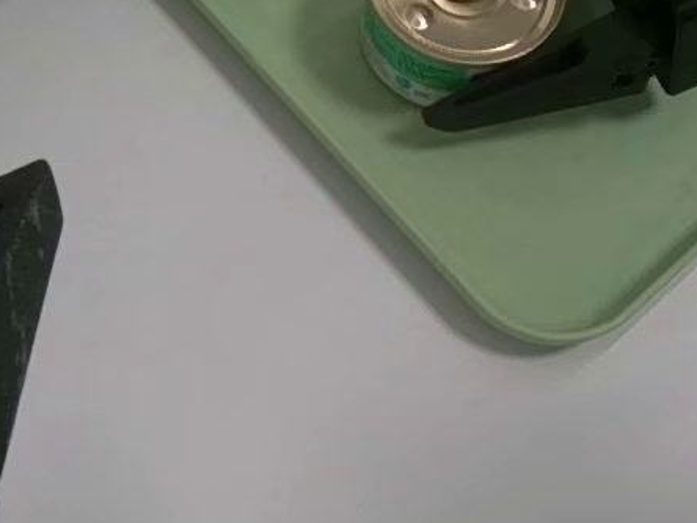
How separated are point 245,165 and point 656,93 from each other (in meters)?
0.146

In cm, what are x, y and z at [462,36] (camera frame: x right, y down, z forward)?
(3.6, -7.1, 31.7)

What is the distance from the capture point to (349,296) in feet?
1.064

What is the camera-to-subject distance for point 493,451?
31.0 centimetres

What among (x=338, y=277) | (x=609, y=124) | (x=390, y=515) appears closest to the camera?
(x=390, y=515)

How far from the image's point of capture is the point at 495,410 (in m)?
0.314

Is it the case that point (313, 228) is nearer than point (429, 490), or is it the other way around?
point (429, 490)

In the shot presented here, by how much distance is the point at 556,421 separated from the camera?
1.030ft

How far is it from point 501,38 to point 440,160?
0.046m

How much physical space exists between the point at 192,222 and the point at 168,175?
0.061ft

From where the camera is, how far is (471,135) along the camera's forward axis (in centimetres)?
34.4

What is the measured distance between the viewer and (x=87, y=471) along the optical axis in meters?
0.300

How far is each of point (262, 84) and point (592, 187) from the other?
0.118 meters

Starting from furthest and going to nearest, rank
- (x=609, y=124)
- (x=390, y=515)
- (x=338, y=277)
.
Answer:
(x=609, y=124), (x=338, y=277), (x=390, y=515)

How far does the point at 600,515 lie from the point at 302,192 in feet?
0.452

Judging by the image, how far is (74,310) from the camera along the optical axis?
317 millimetres

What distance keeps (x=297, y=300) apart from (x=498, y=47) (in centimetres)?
10.2

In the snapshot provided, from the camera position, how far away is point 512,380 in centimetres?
31.8

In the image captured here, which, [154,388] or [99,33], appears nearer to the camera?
[154,388]

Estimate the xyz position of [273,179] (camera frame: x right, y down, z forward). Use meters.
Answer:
(-0.025, -0.027, 0.336)

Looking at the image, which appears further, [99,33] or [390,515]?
[99,33]

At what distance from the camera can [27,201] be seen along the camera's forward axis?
11.0cm

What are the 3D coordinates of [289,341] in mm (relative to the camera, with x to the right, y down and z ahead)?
(-18, 25, 318)
